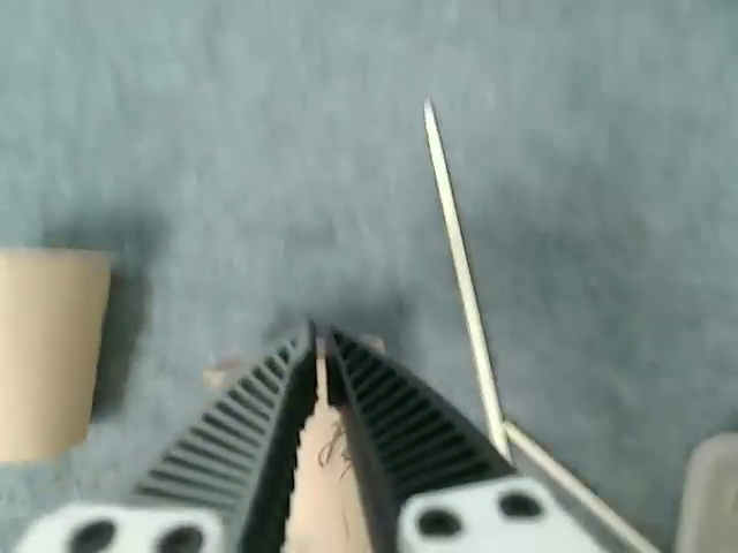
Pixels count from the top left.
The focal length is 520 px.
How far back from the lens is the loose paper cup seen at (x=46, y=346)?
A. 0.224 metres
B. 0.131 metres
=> A
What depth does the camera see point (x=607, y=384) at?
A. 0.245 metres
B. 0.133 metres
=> A
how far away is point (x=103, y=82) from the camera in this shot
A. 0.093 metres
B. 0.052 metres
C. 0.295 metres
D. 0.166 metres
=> C
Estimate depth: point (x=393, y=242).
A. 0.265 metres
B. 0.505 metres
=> A
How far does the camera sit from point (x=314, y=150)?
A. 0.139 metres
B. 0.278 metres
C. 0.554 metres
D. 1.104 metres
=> B
